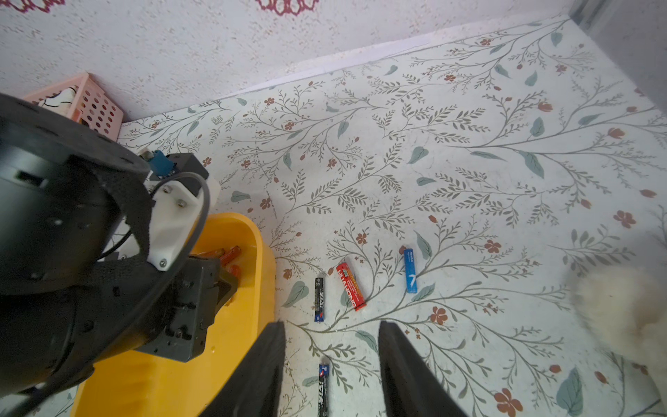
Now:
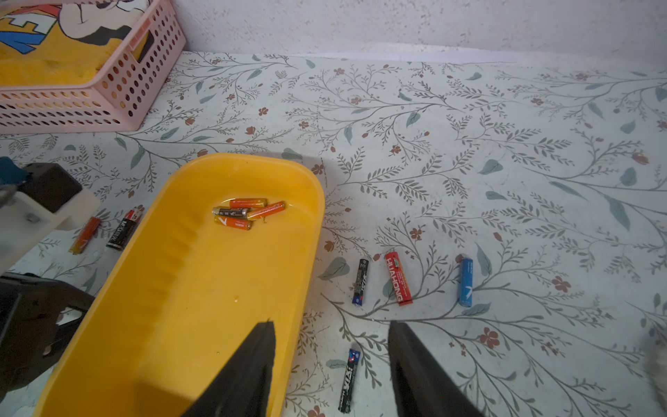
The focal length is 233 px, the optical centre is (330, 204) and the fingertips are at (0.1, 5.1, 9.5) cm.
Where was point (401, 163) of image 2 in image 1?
[339, 174]
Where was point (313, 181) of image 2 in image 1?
[248, 223]
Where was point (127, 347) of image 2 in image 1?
out of view
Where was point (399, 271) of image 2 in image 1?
[349, 280]
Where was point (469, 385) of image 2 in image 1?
[427, 363]
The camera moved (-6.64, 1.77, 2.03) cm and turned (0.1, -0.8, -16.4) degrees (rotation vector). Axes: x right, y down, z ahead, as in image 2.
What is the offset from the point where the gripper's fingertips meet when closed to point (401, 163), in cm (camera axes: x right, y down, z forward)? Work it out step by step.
Same point in image 1: (339, 174)
Lens distortion: small
Corrected for the turn = (339, 174) rotated by (-0.1, 0.8, 16.4) degrees = (350, 179)
Parallax in x = 350 - 401 = -51 px
Pixels from centre = 350 - 330 = 20 px
Depth = (focal length * move right - pixels from centre * move ahead) / parallax = (233 * (-6.64) - 20 * 2.03) / (-51) = (-1547.12 - 40.6) / (-51) = -1587.72 / (-51) = 31.1 cm
Right of the camera ~ 9.5 cm
Down from the camera ~ -5.1 cm
From the fingertips = (right, down, depth) - fingertips = (9.5, -5.1, 31.1) - (0.1, 5.1, 9.5) = (9.4, -10.2, 21.6) cm
Would the fingertips close on that exact spot? no
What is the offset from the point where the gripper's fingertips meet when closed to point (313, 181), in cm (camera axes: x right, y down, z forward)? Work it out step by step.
Same point in image 1: (248, 223)
Lens distortion: small
Corrected for the turn = (248, 223) rotated by (-0.1, 0.8, 16.4) degrees = (250, 200)
Parallax in x = 250 - 313 = -63 px
Pixels from centre = 250 - 330 = -80 px
Depth = (focal length * move right - pixels from centre * move ahead) / parallax = (233 * (-6.64) - (-80) * 2.03) / (-63) = (-1547.12 - (-162.4)) / (-63) = -1384.72 / (-63) = 22.0 cm
Right of the camera ~ -1.6 cm
Down from the camera ~ -2.0 cm
From the fingertips = (right, down, depth) - fingertips = (-1.6, -2.0, 22.0) - (0.1, 5.1, 9.5) = (-1.7, -7.1, 12.5) cm
Would the fingertips close on that exact spot? no
